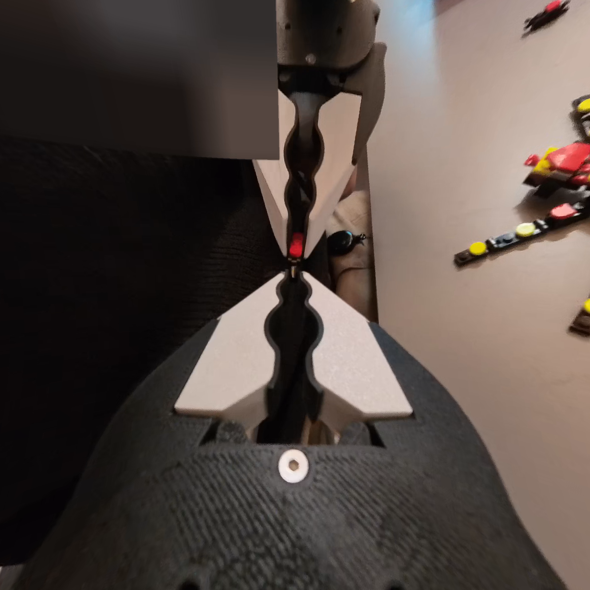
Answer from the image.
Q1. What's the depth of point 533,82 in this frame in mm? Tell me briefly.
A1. 192 millimeters.

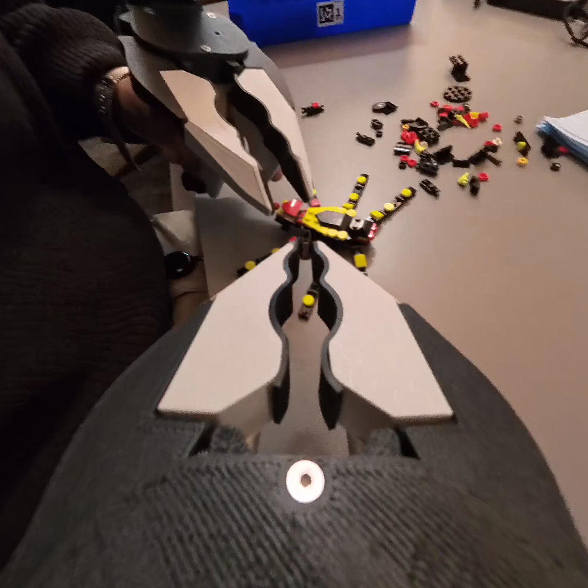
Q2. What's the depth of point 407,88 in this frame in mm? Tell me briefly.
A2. 358 millimeters.

